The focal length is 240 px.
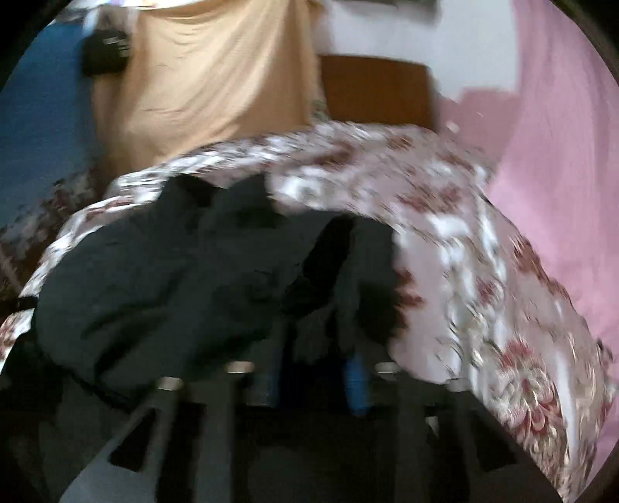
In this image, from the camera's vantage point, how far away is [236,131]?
90.8 centimetres

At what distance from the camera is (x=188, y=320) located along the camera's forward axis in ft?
0.66

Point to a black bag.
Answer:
(105,52)

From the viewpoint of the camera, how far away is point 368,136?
38.59 inches

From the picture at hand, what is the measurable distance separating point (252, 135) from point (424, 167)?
0.78 meters

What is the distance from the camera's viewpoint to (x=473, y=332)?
187 mm

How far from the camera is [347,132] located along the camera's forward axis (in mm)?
1047

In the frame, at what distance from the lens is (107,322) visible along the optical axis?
0.603 feet

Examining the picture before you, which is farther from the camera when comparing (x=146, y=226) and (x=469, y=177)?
(x=469, y=177)

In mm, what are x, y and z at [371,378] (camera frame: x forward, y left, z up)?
(72, -21, -38)

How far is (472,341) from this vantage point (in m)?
0.18

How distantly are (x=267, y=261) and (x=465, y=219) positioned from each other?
34.2 cm

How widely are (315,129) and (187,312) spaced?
120.1 centimetres

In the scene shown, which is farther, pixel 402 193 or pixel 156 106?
pixel 156 106

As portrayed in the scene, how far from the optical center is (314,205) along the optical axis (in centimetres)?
42.6

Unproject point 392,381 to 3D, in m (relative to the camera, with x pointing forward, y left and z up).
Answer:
(0.069, -0.028, -0.039)

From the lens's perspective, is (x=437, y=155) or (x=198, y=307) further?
(x=437, y=155)

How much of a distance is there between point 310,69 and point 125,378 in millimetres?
1549
